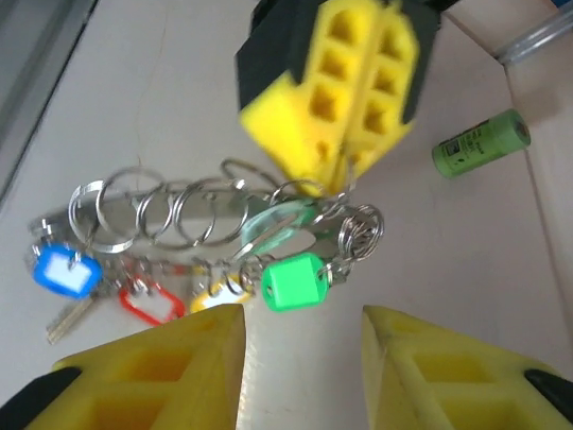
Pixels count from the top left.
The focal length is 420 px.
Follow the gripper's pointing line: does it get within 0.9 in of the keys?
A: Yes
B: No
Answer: B
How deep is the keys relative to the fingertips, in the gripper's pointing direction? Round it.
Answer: 2 in
